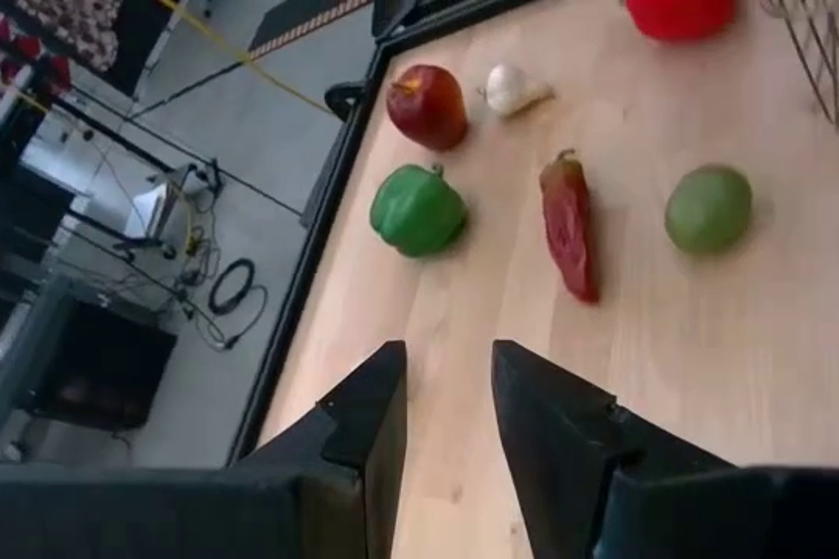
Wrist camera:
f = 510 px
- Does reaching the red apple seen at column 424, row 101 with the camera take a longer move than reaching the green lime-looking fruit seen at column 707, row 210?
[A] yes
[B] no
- A
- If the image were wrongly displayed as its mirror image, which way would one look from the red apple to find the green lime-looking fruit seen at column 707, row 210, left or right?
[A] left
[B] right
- A
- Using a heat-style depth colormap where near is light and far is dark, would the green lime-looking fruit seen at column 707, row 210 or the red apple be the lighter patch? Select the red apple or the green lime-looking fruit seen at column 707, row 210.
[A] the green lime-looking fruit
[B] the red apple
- A
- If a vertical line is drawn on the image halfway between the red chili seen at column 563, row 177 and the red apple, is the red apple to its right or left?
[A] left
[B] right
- A
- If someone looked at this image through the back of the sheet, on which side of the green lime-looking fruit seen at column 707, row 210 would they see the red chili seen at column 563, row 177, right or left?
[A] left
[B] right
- B
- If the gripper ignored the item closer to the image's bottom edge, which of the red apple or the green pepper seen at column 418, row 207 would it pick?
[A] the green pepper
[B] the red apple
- B
